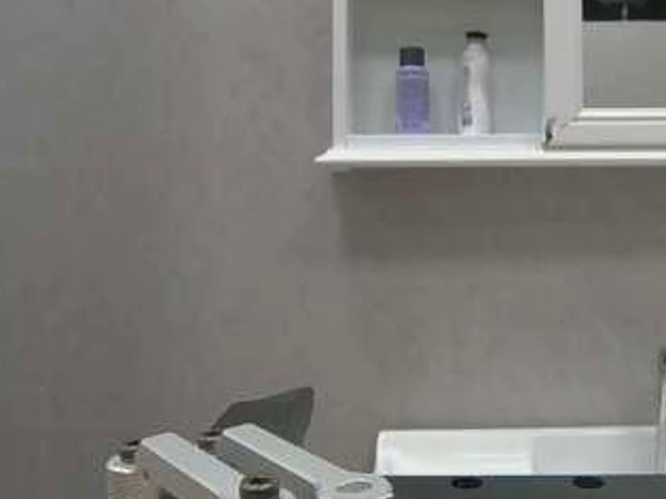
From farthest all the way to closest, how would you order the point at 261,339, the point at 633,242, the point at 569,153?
the point at 261,339 → the point at 633,242 → the point at 569,153

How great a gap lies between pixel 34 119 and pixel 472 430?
77.8 cm

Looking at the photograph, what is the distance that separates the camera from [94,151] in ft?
4.16

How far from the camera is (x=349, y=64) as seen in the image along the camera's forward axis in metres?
1.14

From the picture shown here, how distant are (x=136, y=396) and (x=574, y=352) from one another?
2.085ft

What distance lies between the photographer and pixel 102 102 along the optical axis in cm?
126.4

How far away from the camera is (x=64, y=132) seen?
1274mm

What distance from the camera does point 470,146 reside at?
1078 millimetres

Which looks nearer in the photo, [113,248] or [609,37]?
[609,37]

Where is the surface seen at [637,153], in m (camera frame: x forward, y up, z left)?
(1.034, 0.125, -0.395)

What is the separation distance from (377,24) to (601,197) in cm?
40.8

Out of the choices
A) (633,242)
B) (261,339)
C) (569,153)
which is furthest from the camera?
(261,339)

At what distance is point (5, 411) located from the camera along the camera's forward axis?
1302 millimetres

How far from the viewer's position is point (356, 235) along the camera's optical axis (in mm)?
1211

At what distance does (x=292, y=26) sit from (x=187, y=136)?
0.22m

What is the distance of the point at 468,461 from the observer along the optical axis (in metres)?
1.14

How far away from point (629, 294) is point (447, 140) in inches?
13.85

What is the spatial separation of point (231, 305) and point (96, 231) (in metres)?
0.23

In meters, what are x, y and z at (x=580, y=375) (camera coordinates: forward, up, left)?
(1.167, -0.182, -0.355)

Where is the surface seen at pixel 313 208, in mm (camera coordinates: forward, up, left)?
(1219, 60, 24)

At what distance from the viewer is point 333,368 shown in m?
1.22

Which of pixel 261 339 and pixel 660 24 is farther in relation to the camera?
pixel 261 339

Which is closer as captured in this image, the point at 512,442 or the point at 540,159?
the point at 540,159
